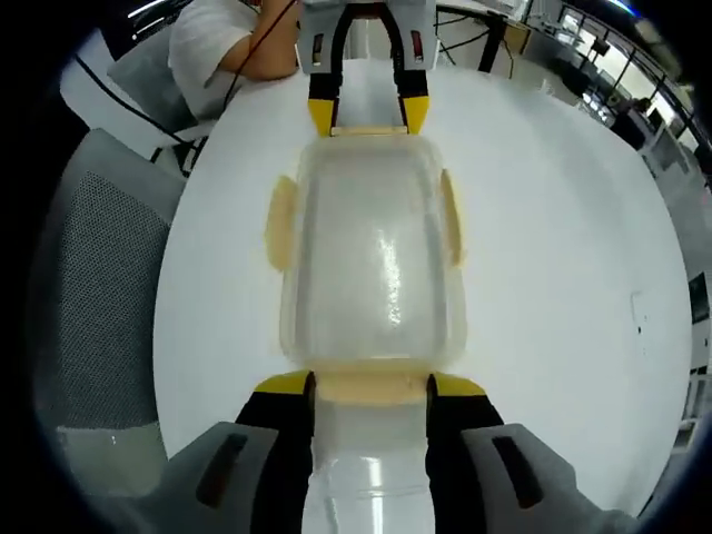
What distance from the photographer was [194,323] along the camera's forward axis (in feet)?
0.539

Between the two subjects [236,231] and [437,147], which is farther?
[437,147]

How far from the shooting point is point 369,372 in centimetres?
11.9

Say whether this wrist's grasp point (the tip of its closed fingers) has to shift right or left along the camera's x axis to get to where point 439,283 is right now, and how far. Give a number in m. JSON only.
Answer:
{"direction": "right", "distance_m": 0.043}

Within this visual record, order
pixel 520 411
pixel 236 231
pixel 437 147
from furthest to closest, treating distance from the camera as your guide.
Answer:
pixel 437 147 → pixel 236 231 → pixel 520 411

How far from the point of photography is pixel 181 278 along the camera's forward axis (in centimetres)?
17.7

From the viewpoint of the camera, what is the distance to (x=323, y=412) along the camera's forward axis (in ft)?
0.468

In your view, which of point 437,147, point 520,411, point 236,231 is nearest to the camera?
point 520,411

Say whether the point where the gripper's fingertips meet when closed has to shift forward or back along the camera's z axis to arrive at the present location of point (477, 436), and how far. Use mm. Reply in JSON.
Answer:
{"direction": "back", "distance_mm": 78}

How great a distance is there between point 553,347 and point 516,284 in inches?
2.73

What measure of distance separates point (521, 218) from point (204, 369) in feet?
1.030

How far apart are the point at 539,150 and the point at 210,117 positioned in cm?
68.0

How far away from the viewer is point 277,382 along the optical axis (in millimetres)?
85

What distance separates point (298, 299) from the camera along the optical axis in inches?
6.55

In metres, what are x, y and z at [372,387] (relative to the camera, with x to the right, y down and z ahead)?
(0.004, 0.062, 0.115)

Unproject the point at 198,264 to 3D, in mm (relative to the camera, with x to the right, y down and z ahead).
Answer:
(-154, -7, 181)

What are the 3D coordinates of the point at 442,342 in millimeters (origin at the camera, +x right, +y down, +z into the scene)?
(54, 49, 152)

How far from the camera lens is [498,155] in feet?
0.688

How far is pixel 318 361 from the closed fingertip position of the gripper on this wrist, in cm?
4.9

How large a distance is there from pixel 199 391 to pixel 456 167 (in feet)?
1.026

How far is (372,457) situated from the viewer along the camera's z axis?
13.1cm

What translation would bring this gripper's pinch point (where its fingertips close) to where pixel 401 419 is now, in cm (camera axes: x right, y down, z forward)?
(1.4, 4.8, 1.2)

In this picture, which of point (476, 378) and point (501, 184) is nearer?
point (476, 378)

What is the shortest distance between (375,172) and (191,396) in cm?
25.9

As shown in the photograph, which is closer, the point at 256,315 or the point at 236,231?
the point at 256,315

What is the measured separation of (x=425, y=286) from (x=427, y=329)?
0.101ft

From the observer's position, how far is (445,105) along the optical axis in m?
0.239
